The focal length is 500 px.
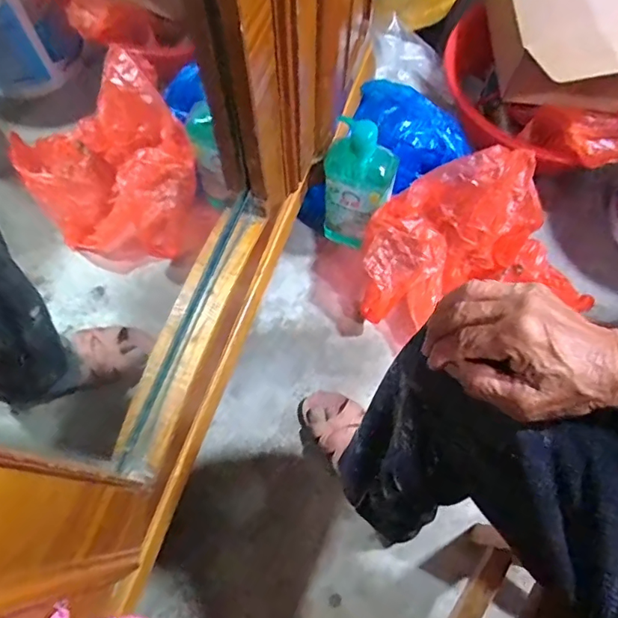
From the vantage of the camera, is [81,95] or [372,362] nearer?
[372,362]

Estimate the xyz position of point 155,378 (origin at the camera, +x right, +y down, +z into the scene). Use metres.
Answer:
(-0.154, 0.070, 0.508)

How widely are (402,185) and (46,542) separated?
64.7 centimetres

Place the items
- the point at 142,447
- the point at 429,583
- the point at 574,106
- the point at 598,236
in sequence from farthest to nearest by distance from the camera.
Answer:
the point at 598,236 → the point at 574,106 → the point at 429,583 → the point at 142,447

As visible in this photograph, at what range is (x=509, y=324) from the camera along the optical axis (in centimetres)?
29.7

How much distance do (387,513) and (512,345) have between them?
0.390 meters

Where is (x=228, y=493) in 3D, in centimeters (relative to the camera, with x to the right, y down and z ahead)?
(-11.6, 26.7, 73.1)

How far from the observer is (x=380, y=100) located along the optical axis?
0.821m

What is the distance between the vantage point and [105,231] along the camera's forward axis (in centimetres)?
81.5

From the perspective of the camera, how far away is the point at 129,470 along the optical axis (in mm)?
484

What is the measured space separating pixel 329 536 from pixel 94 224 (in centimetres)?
61.1

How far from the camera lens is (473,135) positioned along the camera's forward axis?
85.1 cm

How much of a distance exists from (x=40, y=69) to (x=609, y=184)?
1.030 meters

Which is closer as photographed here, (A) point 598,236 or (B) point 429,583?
(B) point 429,583

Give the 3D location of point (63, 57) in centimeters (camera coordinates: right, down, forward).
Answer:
(-44.6, -45.7, 91.8)

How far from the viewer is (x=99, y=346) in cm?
75.9

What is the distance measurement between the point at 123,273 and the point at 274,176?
1.239ft

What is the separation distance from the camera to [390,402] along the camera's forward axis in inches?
19.14

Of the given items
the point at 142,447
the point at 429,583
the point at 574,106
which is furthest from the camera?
the point at 574,106

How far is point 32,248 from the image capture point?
0.842 meters

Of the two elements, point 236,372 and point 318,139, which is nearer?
point 318,139

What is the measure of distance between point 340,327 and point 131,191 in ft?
1.275

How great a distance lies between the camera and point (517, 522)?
1.356 ft
